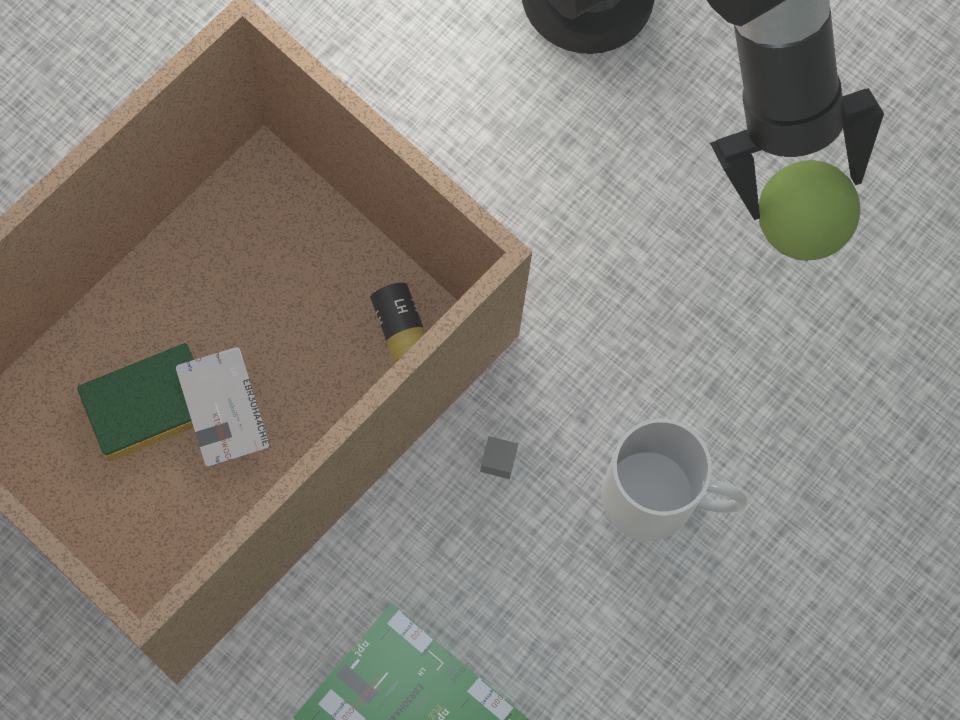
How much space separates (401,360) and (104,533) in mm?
336

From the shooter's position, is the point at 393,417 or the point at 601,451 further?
the point at 601,451

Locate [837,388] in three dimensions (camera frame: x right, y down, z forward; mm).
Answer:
(298, 24, 1712)

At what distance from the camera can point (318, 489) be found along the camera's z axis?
151.5cm

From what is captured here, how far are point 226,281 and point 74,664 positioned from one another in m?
0.339

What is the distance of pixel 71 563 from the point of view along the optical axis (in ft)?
4.707

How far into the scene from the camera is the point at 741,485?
1.688 metres

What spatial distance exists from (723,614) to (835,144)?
42.2 centimetres

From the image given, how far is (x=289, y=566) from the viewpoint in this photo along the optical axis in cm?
164.8

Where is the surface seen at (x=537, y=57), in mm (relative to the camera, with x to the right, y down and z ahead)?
(50, -263, 1786)

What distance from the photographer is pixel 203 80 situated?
1.581 metres

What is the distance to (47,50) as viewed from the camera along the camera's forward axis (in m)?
1.775

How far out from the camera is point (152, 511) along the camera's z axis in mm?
1666

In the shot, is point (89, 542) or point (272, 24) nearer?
point (272, 24)

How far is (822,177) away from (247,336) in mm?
492

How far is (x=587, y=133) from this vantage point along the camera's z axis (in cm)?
176.8

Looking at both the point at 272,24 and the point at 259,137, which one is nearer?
the point at 272,24

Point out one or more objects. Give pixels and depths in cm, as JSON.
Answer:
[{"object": "block", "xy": [499, 457], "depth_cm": 166.3}, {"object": "card", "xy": [222, 406], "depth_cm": 166.1}]
